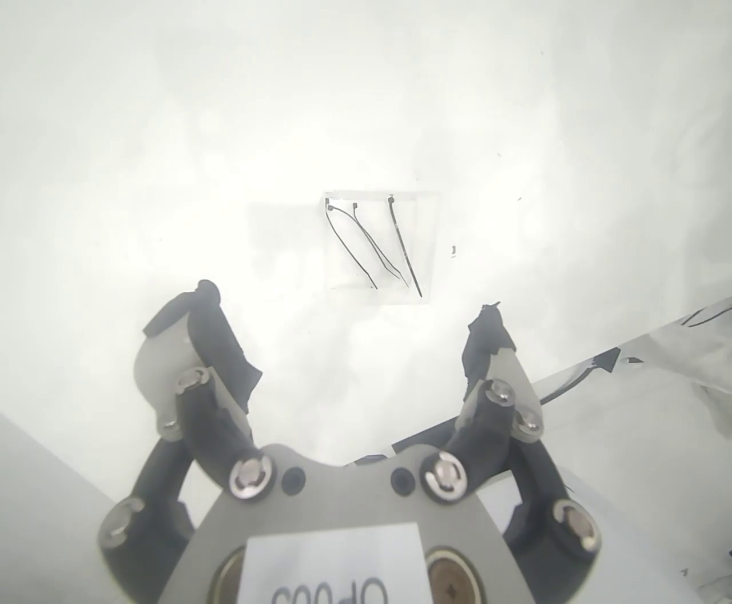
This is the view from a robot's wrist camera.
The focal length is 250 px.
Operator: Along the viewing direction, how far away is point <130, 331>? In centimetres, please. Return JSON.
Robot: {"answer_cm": 24.4}
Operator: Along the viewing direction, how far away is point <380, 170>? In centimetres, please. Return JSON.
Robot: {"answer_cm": 22.6}
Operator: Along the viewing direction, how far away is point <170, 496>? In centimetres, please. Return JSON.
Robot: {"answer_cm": 7.2}
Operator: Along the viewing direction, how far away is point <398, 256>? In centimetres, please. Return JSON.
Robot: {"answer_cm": 25.2}
